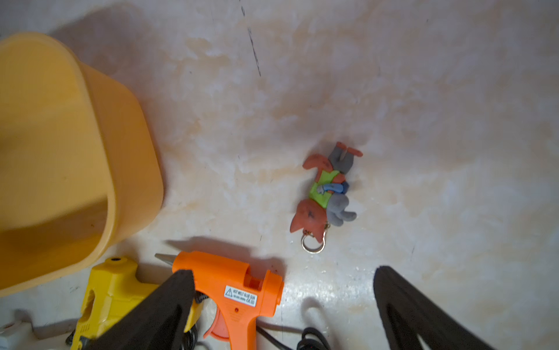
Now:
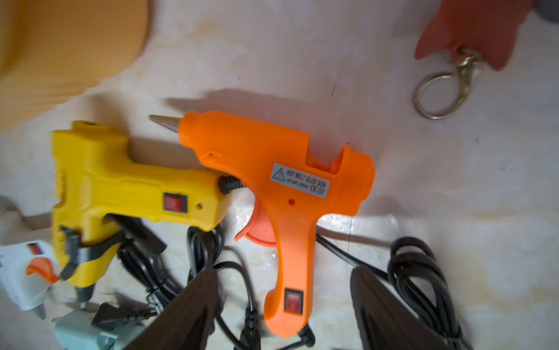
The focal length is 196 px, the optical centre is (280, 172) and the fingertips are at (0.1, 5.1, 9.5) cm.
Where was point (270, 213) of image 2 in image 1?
[224, 318]
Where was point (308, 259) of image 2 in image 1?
[249, 348]
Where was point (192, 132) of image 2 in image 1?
[181, 266]
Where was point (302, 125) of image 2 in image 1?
[245, 256]
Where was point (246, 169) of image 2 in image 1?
[211, 289]
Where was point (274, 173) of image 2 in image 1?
[226, 292]
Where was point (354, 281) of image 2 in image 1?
out of view
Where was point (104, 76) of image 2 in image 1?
[131, 233]
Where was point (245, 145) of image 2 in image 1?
[210, 277]
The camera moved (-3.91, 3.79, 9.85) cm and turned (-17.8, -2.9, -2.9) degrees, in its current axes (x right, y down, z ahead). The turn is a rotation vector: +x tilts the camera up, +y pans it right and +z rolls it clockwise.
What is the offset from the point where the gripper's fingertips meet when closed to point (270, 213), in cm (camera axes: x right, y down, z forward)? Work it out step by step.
Same point in image 1: (224, 318)
Lens distortion: small
Corrected for the turn = (224, 318) rotated by (17.8, 2.9, 2.9) degrees = (237, 236)
Parallax in x = 237 − 270 = -33 px
Pixels from centre = 237 − 280 = -43 px
Depth = (focal length × move right − pixels from centre × move ahead) / parallax = (196 × (-3.91) − (-43) × 9.85) / (-33) = (-766.36 − (-423.55)) / (-33) = -342.81 / (-33) = 10.4 cm
Right of the camera ≈ -0.5 cm
Down from the camera ≈ 2.0 cm
Offset = (right, down, depth) − fingertips = (-0.5, 2.0, 10.4) − (0.1, 5.1, 9.5) = (-0.6, -3.1, 0.9) cm
Between the fingers? no
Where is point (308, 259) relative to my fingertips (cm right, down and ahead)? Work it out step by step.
Same point in image 1: (249, 348)
Lens distortion: small
Corrected for the turn = (249, 348) rotated by (17.8, 2.9, 2.9) degrees = (258, 258)
Parallax in x = 258 − 308 = -50 px
Pixels from centre = 258 − 280 = -22 px
Depth = (focal length × move right − pixels from centre × move ahead) / parallax = (196 × (-3.91) − (-22) × 9.85) / (-50) = (-766.36 − (-216.7)) / (-50) = -549.66 / (-50) = 11.0 cm
Right of the camera ≈ 1.6 cm
Down from the camera ≈ 4.6 cm
Offset = (right, down, depth) − fingertips = (1.6, 4.6, 11.0) − (0.1, 5.1, 9.5) = (1.5, -0.5, 1.5) cm
Between the fingers? no
